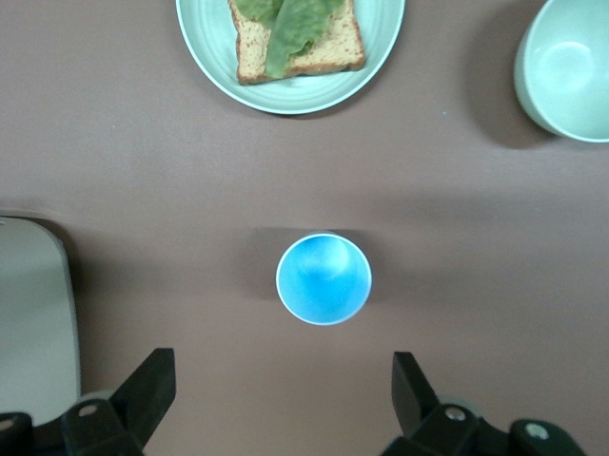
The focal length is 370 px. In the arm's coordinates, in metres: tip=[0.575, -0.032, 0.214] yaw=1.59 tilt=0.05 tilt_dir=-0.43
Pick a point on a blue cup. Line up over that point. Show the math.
Blue cup: at (324, 275)
Spot straight below the gripper: (301, 266)
Gap right in the picture ≈ 0.024 m
Gap up in the picture ≈ -0.009 m
Picture right, in the arm's axes = (cos(yaw), sin(yaw)) = (cos(1.59), sin(1.59)) = (-0.019, 1.000)
Picture up, in the arm's axes = (-sin(yaw), cos(yaw)) = (-1.000, -0.019)
Move = gap right × picture right + gap up × picture up = 0.024 × (-0.019, 1.000) + (-0.009) × (-1.000, -0.019) = (0.009, 0.024) m
Goal = tip + move = (0.575, -0.032) + (0.009, 0.024) = (0.584, -0.008) m
Distance to move = √(0.009² + 0.024²) = 0.026 m
Already lined up (within 0.02 m)? 0.026 ≥ 0.02, so no
